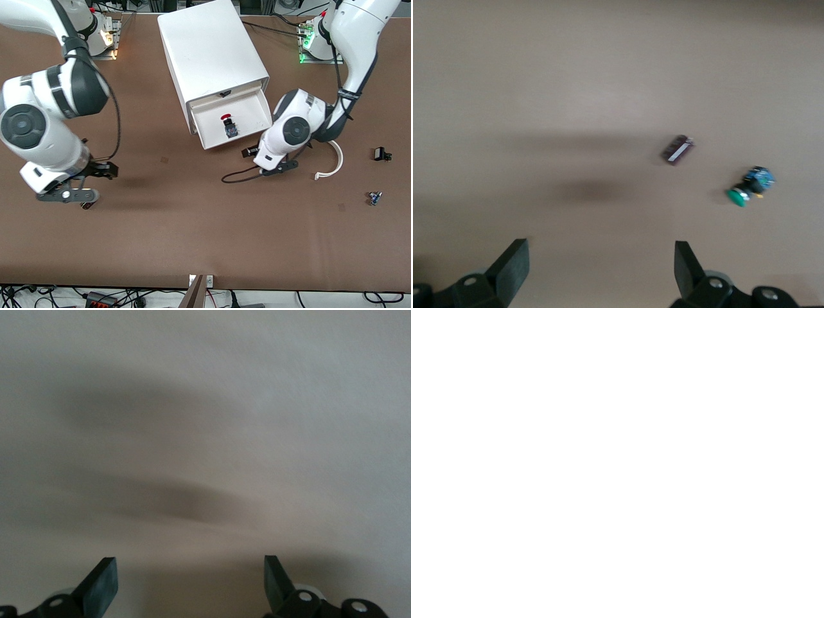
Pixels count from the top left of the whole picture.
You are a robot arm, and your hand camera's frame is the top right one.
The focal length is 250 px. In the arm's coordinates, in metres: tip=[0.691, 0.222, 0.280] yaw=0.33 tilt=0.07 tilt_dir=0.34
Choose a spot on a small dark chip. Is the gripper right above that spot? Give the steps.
Small dark chip: pixel (677, 149)
Where the gripper would land: (602, 170)
Gap right in the picture: about 0.130 m
Gap up in the picture: about 0.037 m
Picture right, in the arm's axes = (cos(yaw), sin(yaw)) = (cos(0.33), sin(0.33)) = (0.946, 0.324)
Picture up, in the arm's axes = (-sin(yaw), cos(yaw)) = (-0.324, 0.946)
Move = gap right * picture right + gap up * picture up = 0.130 * (0.946, 0.324) + 0.037 * (-0.324, 0.946) = (0.111, 0.077) m
New position = tip + move = (0.691, 0.222) + (0.111, 0.077) = (0.802, 0.299) m
Length of the move = sqrt(0.111^2 + 0.077^2) = 0.135 m
Lined up (within 0.02 m)? 0.135 >= 0.02, so no
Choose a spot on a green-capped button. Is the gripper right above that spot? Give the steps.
Green-capped button: pixel (747, 190)
Where the gripper would land: (602, 170)
Gap right in the picture: about 0.259 m
Gap up in the picture: about -0.039 m
Picture right, in the arm's axes = (cos(yaw), sin(yaw)) = (cos(0.33), sin(0.33)) = (0.946, 0.324)
Picture up, in the arm's axes = (-sin(yaw), cos(yaw)) = (-0.324, 0.946)
Move = gap right * picture right + gap up * picture up = 0.259 * (0.946, 0.324) + (-0.039) * (-0.324, 0.946) = (0.258, 0.047) m
New position = tip + move = (0.691, 0.222) + (0.258, 0.047) = (0.949, 0.269) m
Length of the move = sqrt(0.258^2 + 0.047^2) = 0.262 m
Lined up (within 0.02 m)? 0.262 >= 0.02, so no
